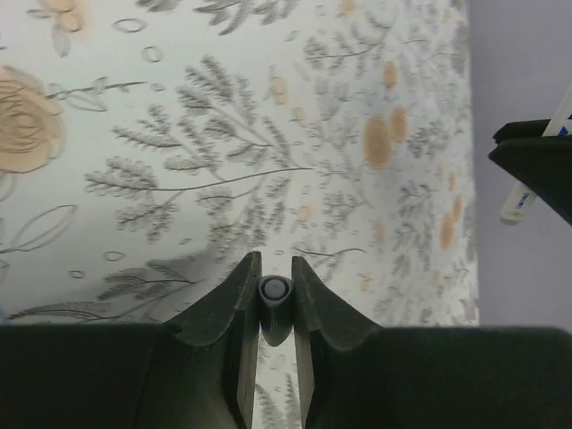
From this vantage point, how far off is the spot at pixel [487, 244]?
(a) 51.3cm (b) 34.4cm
a

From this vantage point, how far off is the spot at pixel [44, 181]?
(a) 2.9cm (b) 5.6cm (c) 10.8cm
c

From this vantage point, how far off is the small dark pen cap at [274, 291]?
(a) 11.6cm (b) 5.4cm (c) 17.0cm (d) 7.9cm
a

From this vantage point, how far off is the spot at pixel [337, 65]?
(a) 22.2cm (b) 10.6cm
a

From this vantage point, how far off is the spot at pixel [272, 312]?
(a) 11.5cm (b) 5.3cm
a

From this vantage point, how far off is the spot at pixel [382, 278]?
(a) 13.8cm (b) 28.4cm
b

